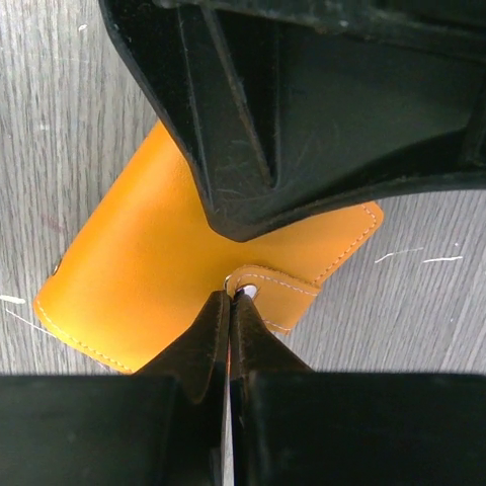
Q1. Estimate how far the orange wallet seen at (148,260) sits to the left or right of the gripper tips. In cm, please.
A1. 2.5 left

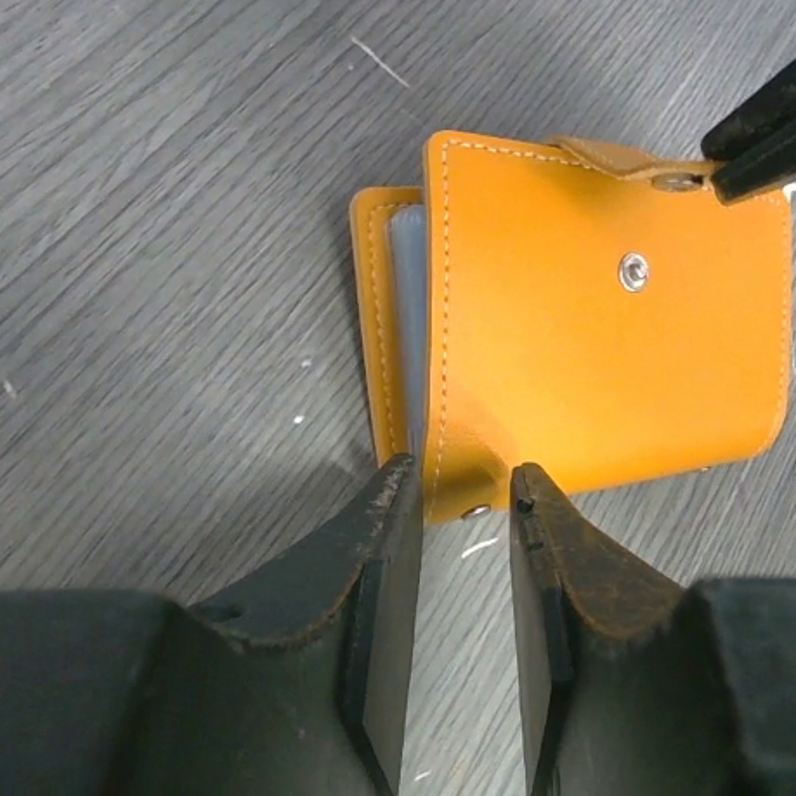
Q2. Estimate how far the wallet sits to the left or right of the gripper tips. In cm, please.
A2. 2.5 right

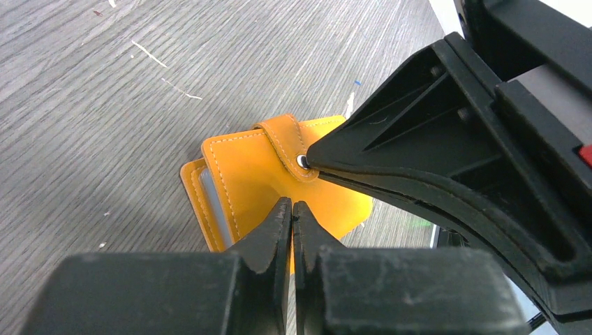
Q3. Estimate how far the strap sits to the left or right of the gripper tips. In cm, please.
A3. 0.6 left

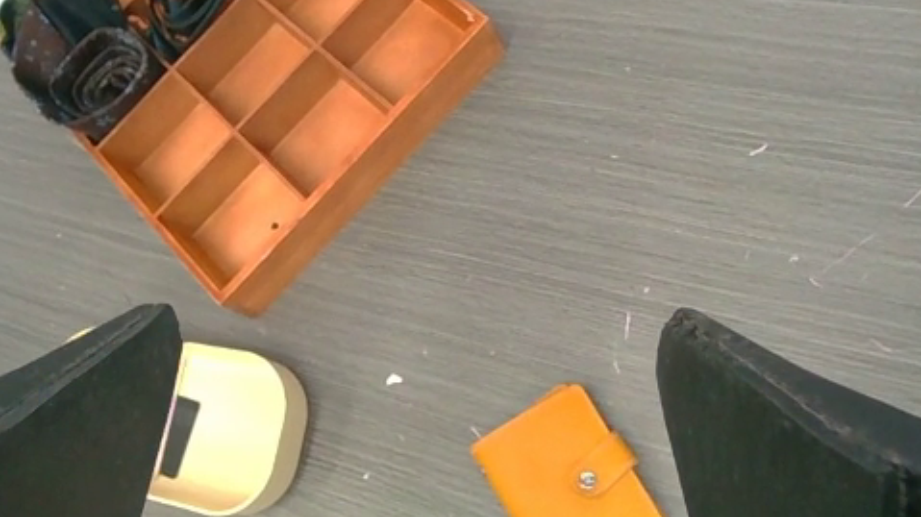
Q4. Estimate how far the orange wallet sits to the left or right of the gripper tips. In cm, please.
A4. 7.9 right

